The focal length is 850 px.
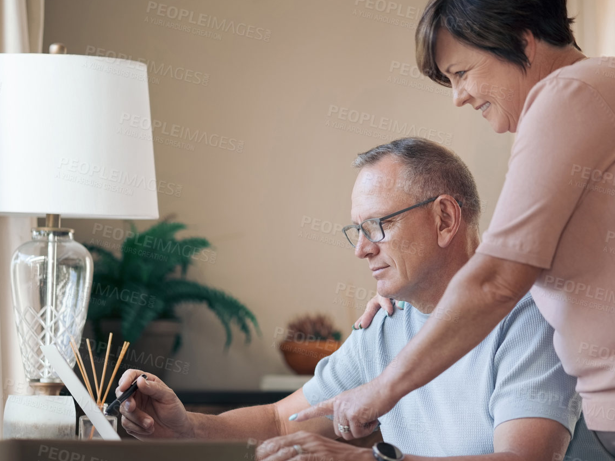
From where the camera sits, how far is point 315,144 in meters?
3.54

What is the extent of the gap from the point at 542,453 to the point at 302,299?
2.29 m

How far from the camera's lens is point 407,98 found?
3.60 m

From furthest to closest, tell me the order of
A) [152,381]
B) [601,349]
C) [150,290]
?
[150,290] → [152,381] → [601,349]

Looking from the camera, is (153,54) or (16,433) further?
(153,54)

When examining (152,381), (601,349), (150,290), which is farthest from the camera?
(150,290)

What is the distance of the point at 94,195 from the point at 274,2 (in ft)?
6.82

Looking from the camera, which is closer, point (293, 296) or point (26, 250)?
point (26, 250)

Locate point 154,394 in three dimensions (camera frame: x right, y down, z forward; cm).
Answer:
(-26, 28, 147)

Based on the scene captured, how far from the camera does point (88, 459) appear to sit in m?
0.69

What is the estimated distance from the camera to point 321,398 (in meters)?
1.77

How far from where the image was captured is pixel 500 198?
1.09 m

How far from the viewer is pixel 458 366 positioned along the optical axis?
148cm

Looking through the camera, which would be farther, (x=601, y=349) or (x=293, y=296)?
(x=293, y=296)

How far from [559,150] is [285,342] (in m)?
2.23

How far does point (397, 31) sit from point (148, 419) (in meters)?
2.51

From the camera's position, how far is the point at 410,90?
3.61 meters

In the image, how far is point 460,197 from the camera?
64.1 inches

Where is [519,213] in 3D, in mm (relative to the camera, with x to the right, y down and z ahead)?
(265, -21, 1052)

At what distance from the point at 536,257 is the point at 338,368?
0.80m

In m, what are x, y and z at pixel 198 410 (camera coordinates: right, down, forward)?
(-0.37, 0.61, 2.90)

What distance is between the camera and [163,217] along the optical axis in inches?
135

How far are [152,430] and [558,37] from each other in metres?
0.93
